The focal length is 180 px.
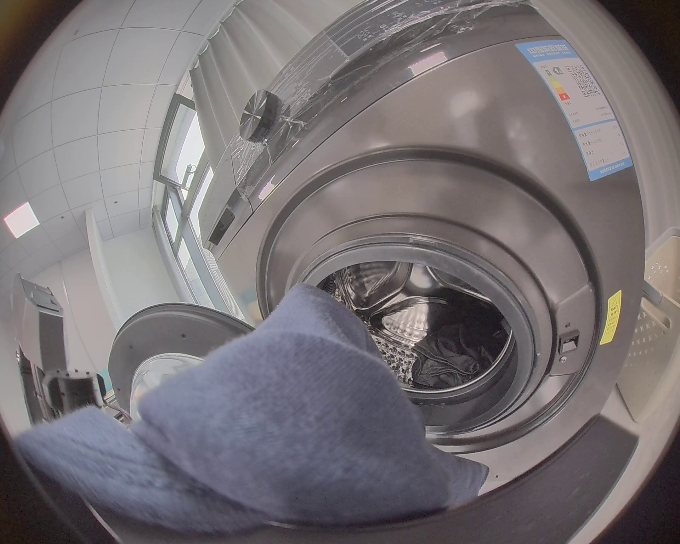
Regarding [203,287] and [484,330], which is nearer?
[484,330]

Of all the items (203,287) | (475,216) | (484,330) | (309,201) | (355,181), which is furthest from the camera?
(203,287)

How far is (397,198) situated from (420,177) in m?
0.024

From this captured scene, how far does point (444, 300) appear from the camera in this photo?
0.421 meters

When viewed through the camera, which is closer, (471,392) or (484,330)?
(471,392)

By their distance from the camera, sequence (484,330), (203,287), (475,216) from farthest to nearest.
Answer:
(203,287)
(484,330)
(475,216)

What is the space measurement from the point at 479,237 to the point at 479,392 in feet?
0.821

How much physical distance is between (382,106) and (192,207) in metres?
2.493

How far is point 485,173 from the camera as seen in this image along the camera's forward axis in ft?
0.310

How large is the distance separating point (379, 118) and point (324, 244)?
0.126 metres

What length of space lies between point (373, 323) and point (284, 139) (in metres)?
0.535

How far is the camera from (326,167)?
0.148 metres

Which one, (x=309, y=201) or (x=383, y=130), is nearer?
(x=383, y=130)

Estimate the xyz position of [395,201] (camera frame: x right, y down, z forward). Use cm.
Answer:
(4.3, -5.6, 13.9)

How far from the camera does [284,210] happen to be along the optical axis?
19.2 cm

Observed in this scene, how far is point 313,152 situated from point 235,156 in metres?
0.138

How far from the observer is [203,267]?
202.1 cm

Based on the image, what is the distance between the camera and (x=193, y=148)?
4.317 ft

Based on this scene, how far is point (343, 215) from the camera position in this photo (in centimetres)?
16.7

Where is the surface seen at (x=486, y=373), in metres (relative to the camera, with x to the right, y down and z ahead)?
(0.224, 0.158, 0.212)

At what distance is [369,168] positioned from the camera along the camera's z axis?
0.134 meters

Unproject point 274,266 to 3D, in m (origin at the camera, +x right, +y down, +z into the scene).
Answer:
(-0.091, -0.007, 0.246)

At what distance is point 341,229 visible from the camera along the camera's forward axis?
6.90 inches
